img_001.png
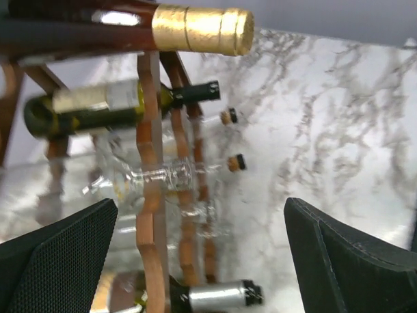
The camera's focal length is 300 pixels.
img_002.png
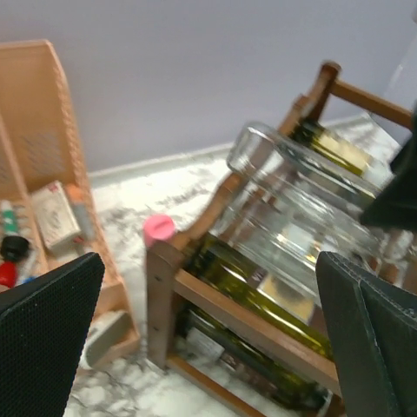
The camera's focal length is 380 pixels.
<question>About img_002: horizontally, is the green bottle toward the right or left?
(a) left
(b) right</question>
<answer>(b) right</answer>
